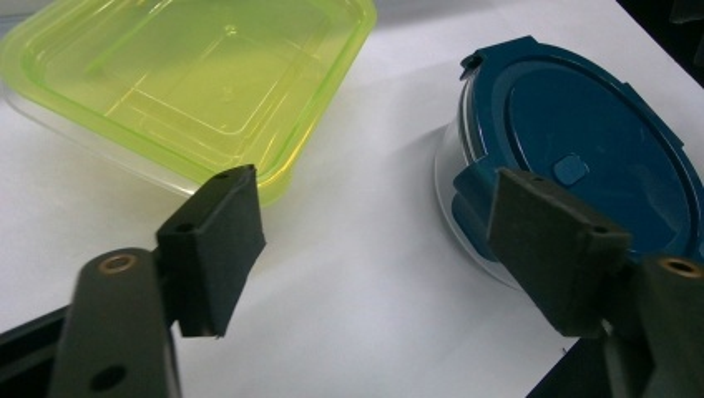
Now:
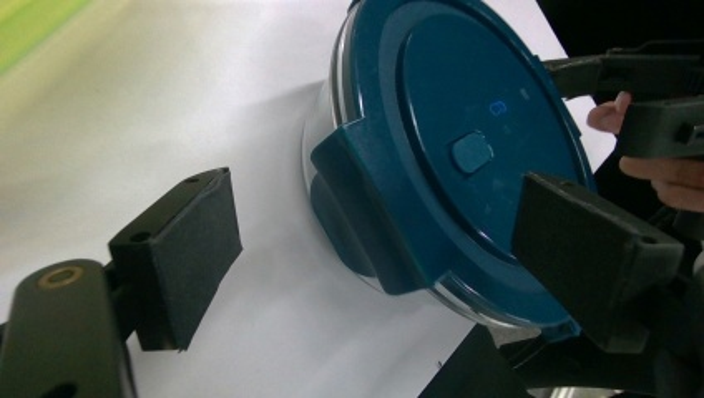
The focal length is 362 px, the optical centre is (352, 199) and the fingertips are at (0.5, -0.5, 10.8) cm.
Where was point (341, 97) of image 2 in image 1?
[469, 141]
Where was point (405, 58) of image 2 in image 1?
[511, 107]
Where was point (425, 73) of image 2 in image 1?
[529, 117]
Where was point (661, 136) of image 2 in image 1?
out of view
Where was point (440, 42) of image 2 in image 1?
[538, 92]
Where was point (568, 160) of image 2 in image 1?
[670, 169]
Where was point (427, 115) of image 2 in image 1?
[531, 146]
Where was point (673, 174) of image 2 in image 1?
out of view
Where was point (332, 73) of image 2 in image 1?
[460, 126]
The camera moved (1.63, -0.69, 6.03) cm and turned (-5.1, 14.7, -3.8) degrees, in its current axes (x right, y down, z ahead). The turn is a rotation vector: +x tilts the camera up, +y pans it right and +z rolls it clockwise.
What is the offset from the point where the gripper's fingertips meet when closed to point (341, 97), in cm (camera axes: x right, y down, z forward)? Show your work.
In image 1: (469, 141)
Lens distortion: small
Without the rotation = (469, 141) rotated by (5.1, -14.7, 3.8) degrees = (378, 116)
Disparity in x = 378 - 341 = 37 px
Pixels from centre = 378 - 352 = 26 px
Depth = (focal length · move right - pixels from centre · move ahead) / disparity = (362 · 1.63 - 26 · 6.03) / 37 = (590.06 - 156.78) / 37 = 433.28 / 37 = 11.7 cm
Right of the camera = (x - centre x) · depth / focal length = (341 - 352) · 11.7 / 362 = -0.4 cm
Down from the camera = (y - centre y) · depth / focal length = (97 - 199) · 11.7 / 362 = -3.3 cm
Offset = (right, down, depth) - fingertips = (-0.4, -3.3, 11.7) - (0.5, -0.5, 10.8) = (-0.9, -2.8, 0.9) cm
Would closing now pinch that exact spot? no
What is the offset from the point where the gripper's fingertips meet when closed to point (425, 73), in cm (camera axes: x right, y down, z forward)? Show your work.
In image 1: (529, 117)
Lens distortion: small
Without the rotation = (529, 117) rotated by (5.1, -14.7, 3.8) degrees = (433, 99)
Disparity in y = 99 - 73 = 26 px
Pixels from centre = 99 - 199 = -100 px
Depth = (focal length · move down - pixels from centre · move ahead) / disparity = (362 · (-0.69) - (-100) · 6.03) / 26 = (-249.78 - (-603)) / 26 = 353.22 / 26 = 13.6 cm
Right of the camera = (x - centre x) · depth / focal length = (425 - 352) · 13.6 / 362 = 2.7 cm
Down from the camera = (y - centre y) · depth / focal length = (73 - 199) · 13.6 / 362 = -4.7 cm
Offset = (right, down, depth) - fingertips = (2.7, -4.7, 13.6) - (0.5, -0.5, 10.8) = (2.2, -4.2, 2.8) cm
Would closing now pinch that exact spot? no
